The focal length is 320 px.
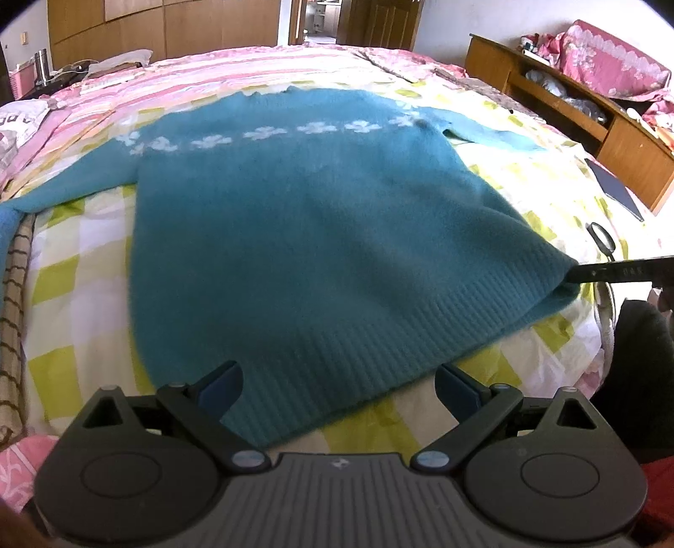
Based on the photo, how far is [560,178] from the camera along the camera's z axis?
18.42 inches

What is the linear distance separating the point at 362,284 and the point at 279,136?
243mm

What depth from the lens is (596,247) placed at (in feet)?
1.151

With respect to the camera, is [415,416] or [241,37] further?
[241,37]

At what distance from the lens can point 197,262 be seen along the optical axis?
9.02 inches

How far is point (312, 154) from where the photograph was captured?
1.113 feet

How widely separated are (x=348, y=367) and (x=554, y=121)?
166.0 centimetres

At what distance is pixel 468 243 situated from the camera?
0.283 metres

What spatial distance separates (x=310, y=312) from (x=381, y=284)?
0.199 ft

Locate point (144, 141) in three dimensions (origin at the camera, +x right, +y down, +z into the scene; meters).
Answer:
(-0.260, -0.205, 0.326)

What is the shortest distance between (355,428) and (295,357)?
5.9 centimetres

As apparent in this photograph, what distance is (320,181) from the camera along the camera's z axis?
1.011 feet

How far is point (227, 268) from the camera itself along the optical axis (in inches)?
9.05

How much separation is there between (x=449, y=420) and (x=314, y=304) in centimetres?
12.3

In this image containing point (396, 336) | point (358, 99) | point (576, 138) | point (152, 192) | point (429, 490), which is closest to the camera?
point (429, 490)

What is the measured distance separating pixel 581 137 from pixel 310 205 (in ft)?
4.910

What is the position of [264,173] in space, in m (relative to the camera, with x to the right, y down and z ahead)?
(-0.077, -0.125, 0.305)

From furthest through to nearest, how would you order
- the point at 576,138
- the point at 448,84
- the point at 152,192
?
the point at 576,138
the point at 448,84
the point at 152,192

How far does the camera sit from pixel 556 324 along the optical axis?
0.262 metres

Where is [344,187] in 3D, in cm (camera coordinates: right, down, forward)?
(0.6, -10.8, 30.8)

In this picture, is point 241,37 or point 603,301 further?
point 241,37

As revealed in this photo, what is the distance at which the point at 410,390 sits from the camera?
0.649 ft
